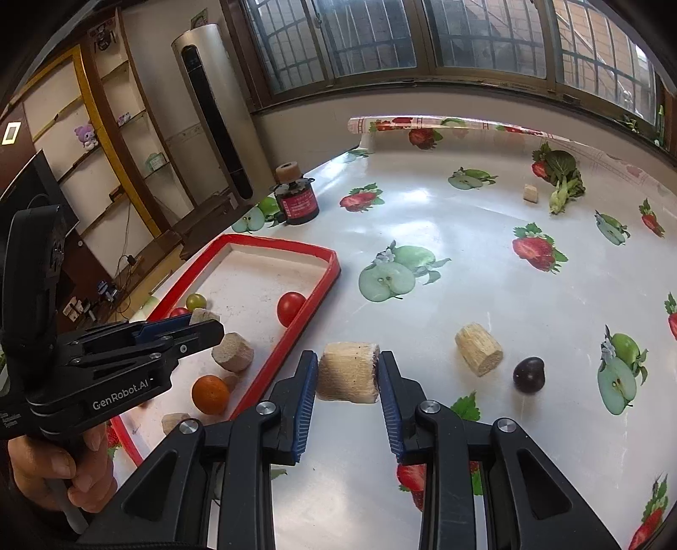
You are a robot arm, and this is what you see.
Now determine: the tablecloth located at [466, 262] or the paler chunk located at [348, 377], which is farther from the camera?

The tablecloth

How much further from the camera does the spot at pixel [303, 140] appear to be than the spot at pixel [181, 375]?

139.7 centimetres

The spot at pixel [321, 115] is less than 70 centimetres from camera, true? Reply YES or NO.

NO

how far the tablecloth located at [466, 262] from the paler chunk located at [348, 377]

20.3 centimetres

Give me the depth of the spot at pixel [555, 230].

25.9 centimetres

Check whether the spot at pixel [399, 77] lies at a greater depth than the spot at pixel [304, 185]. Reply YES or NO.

YES

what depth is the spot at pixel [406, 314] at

23.6 centimetres

